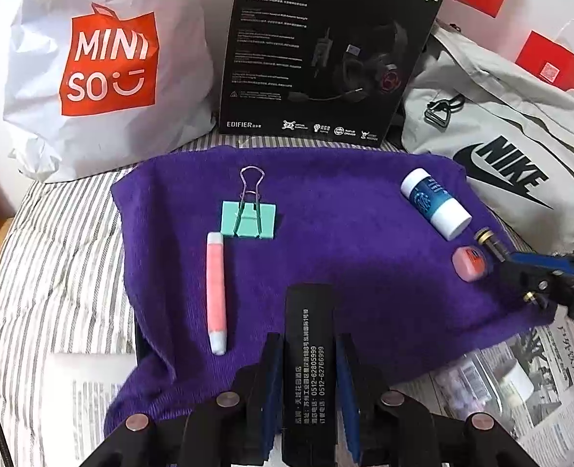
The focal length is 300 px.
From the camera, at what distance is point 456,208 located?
255 millimetres

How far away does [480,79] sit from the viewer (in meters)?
0.256

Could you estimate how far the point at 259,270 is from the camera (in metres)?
0.216

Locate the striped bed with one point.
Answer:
(45, 269)

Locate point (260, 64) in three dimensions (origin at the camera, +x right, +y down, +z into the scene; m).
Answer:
(-0.029, -0.177, 0.275)

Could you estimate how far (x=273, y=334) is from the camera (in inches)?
4.59

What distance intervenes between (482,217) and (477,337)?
139 millimetres

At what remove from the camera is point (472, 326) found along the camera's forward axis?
0.209 meters

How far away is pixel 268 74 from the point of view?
0.287 meters

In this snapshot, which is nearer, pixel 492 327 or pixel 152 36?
pixel 152 36

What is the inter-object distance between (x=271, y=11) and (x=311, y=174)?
0.172 meters

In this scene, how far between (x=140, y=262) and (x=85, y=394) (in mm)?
94

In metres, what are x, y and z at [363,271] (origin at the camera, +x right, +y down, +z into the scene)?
(0.060, 0.030, 0.229)

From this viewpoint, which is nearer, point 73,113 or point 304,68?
point 73,113

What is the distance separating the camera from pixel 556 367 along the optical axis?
7.48 inches

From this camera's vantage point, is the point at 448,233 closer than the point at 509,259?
No

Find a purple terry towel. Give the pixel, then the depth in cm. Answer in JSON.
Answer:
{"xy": [362, 240], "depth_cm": 25.1}

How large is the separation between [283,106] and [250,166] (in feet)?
0.347

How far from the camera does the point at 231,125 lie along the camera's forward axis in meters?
0.329
